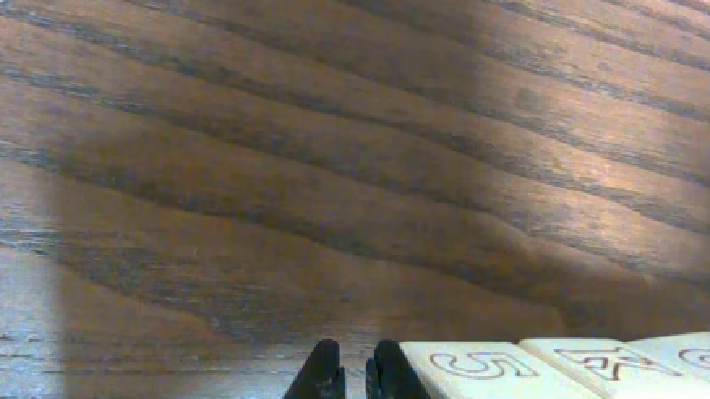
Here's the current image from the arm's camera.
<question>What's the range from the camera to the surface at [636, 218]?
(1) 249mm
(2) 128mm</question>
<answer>(2)</answer>
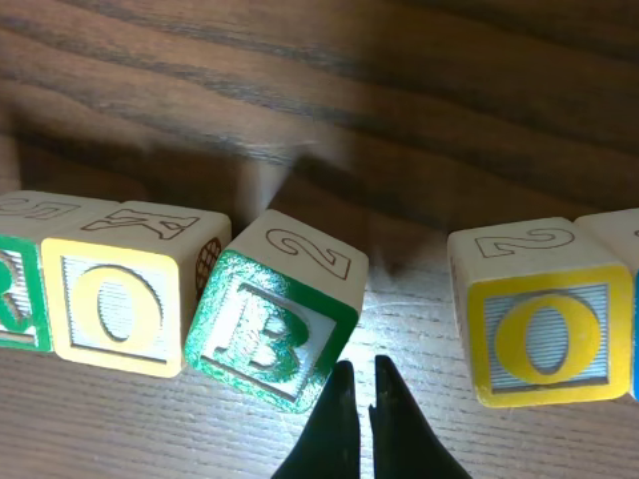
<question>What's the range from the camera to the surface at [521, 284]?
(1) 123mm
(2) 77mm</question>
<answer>(2)</answer>
